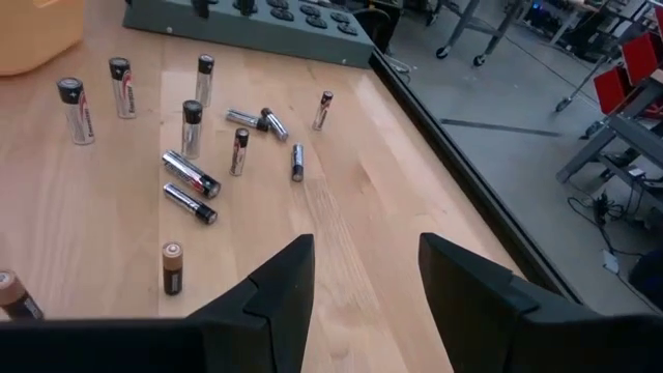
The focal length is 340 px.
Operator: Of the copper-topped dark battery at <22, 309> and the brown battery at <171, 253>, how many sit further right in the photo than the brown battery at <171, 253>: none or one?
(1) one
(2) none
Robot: 2
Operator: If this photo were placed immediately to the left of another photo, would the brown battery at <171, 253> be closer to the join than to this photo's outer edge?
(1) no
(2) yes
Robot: 1
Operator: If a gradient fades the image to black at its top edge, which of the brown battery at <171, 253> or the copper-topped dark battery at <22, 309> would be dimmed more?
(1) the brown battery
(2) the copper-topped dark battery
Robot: 1
